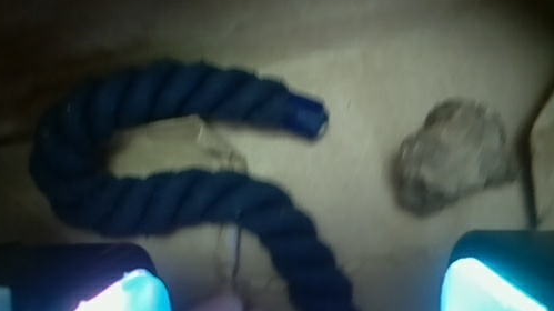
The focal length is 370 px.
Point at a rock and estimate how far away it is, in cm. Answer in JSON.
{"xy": [453, 154], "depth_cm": 9.8}
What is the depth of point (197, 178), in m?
0.107
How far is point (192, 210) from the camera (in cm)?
10.5
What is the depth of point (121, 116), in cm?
10.7
